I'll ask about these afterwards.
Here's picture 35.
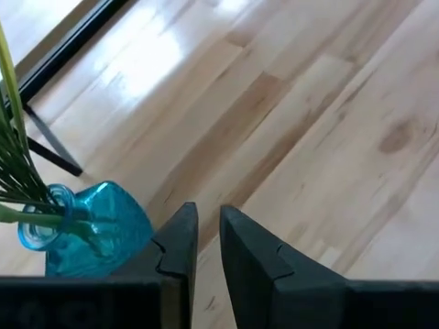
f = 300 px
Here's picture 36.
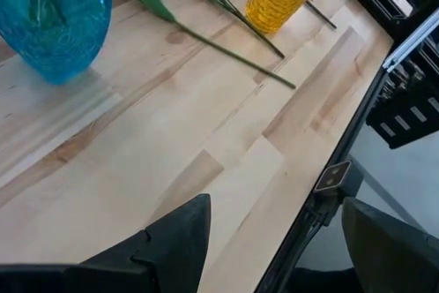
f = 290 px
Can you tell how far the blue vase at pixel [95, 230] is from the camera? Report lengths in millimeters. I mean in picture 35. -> 217 millimeters
